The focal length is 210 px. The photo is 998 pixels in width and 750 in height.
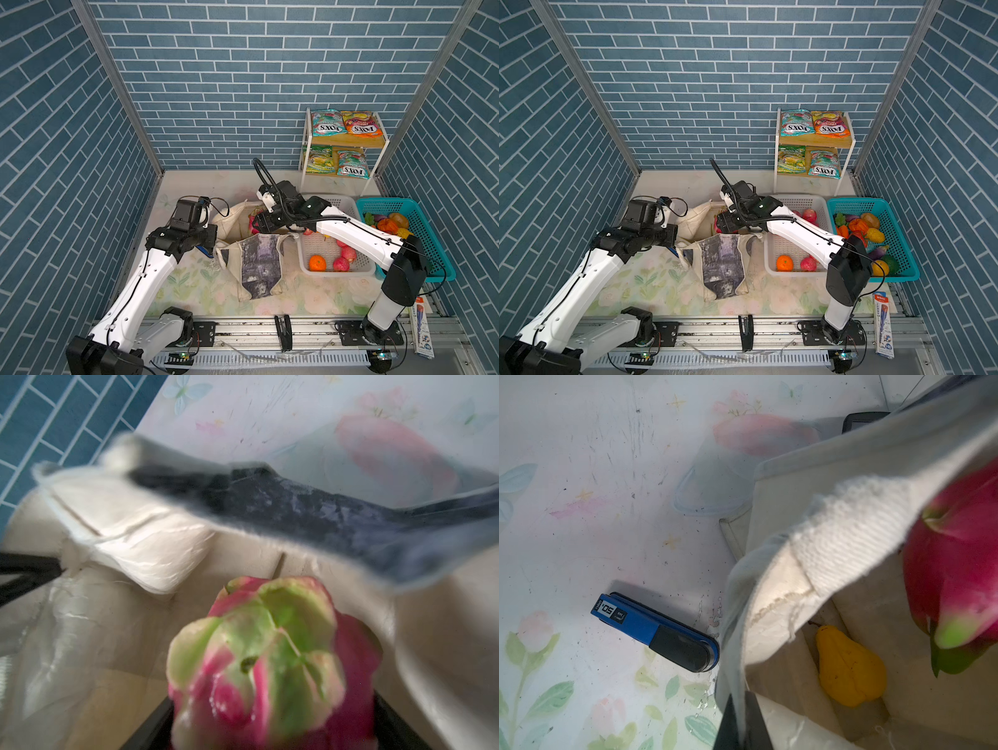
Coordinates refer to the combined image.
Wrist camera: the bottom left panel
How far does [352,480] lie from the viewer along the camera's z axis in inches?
9.72

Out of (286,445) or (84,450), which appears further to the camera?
(84,450)

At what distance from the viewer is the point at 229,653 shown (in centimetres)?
6.3

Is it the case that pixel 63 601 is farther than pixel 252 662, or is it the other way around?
pixel 63 601

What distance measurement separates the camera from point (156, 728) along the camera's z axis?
6.3 centimetres

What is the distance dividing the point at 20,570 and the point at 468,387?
457mm

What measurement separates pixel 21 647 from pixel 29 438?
448mm

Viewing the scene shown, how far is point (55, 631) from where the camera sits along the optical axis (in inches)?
6.20

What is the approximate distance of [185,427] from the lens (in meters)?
0.38

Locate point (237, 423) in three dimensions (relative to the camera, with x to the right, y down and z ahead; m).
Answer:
(-0.016, -0.200, 0.336)

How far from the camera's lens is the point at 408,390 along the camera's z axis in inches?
10.01

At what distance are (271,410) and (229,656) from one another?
1.144ft

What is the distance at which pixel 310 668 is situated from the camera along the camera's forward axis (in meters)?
0.06

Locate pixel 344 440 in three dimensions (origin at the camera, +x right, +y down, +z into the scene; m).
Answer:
(0.122, -0.144, 0.263)

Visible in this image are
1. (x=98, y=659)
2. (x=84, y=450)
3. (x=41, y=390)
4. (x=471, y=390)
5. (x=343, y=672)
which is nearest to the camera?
(x=343, y=672)

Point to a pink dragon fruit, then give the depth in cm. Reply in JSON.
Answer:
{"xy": [255, 661], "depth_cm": 6.0}

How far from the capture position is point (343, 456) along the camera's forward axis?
0.847 feet

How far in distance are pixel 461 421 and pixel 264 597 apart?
0.33m
